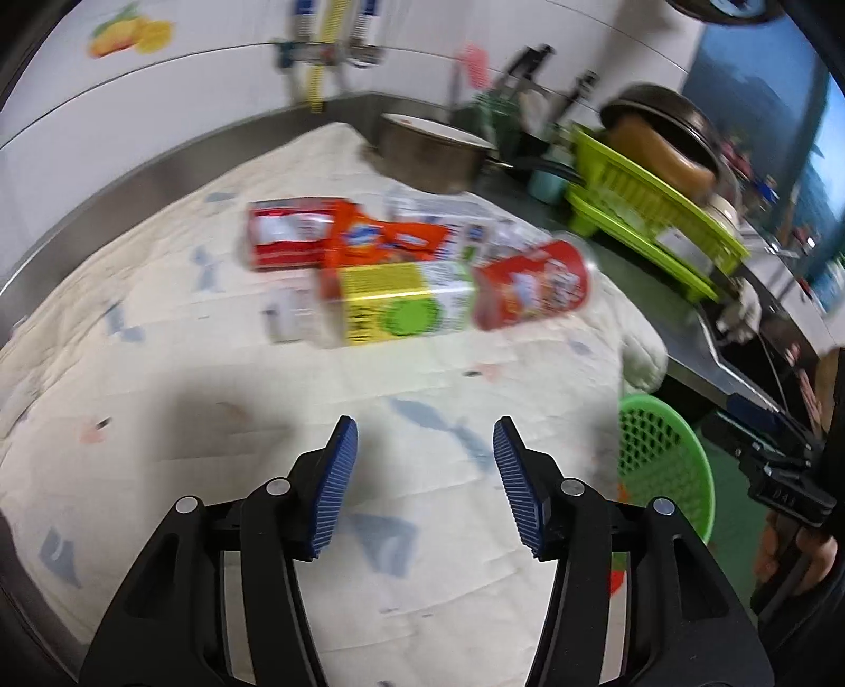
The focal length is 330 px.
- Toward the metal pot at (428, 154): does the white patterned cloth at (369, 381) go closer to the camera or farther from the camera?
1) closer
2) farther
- 2
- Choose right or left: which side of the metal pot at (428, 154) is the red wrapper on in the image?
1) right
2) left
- 2
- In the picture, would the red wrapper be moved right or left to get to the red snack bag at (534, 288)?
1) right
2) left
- 1
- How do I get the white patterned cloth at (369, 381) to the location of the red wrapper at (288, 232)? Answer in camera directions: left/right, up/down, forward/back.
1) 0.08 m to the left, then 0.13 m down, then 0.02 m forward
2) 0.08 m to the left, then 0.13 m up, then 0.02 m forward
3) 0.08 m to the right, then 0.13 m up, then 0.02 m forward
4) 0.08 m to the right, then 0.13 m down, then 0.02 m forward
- 2
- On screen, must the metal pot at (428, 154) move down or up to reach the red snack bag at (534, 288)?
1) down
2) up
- 1
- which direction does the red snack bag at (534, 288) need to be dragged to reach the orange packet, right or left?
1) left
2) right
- 1
